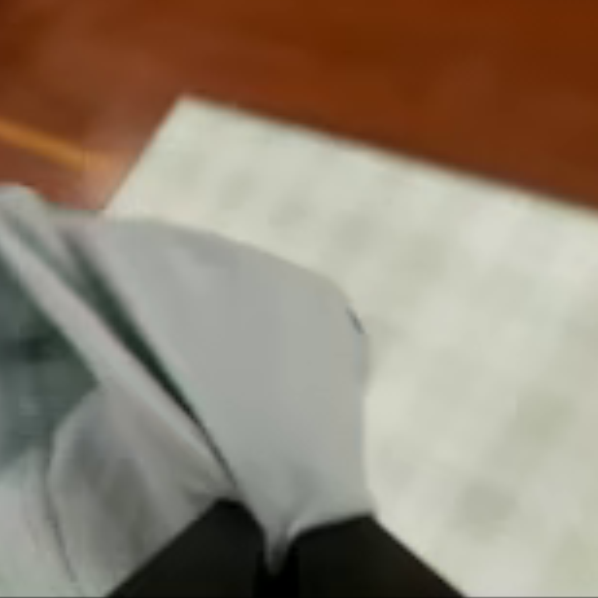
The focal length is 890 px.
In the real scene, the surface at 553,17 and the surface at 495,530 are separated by 45.9 cm, point to point.
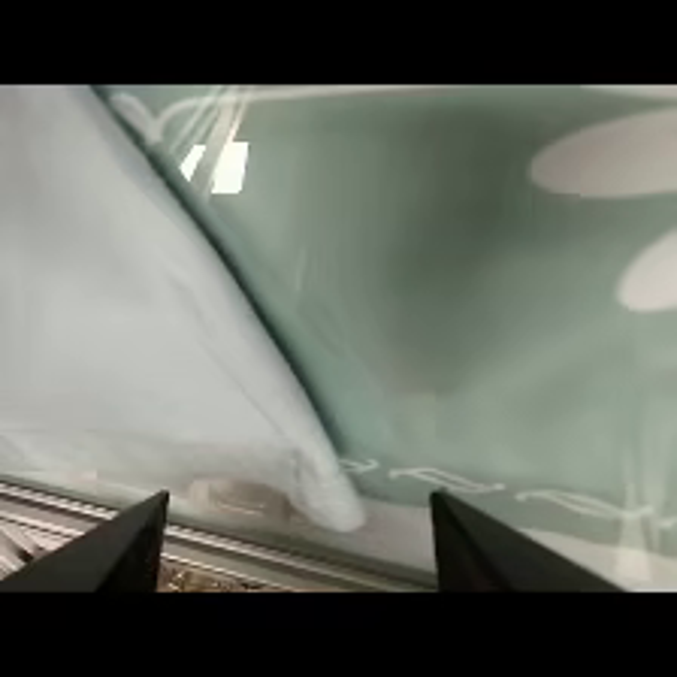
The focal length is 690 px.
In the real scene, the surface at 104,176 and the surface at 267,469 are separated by 15.1 cm, point to point.
